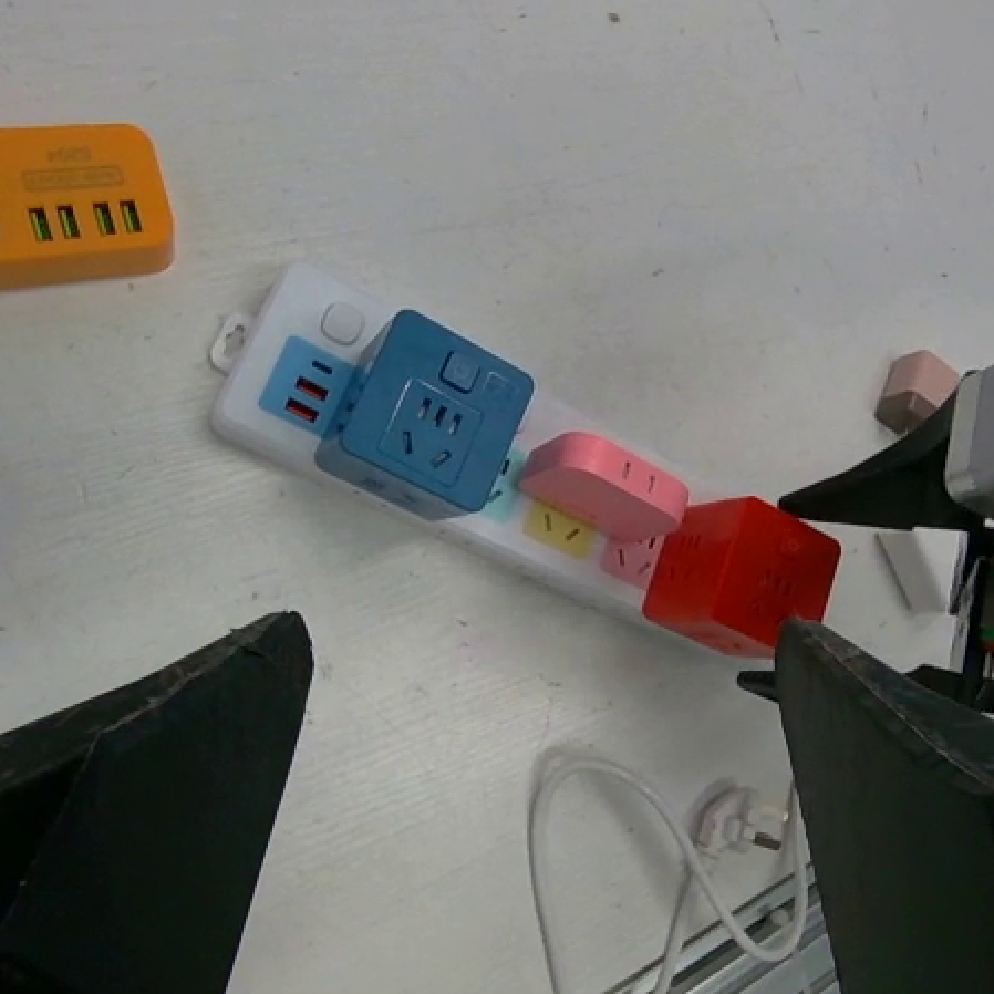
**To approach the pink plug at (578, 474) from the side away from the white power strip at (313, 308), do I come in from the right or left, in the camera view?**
Right

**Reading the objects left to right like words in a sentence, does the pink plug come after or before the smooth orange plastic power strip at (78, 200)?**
After

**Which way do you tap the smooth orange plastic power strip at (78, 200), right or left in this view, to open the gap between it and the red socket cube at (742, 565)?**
Left

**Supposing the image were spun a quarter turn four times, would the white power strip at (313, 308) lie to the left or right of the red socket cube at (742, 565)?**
Left

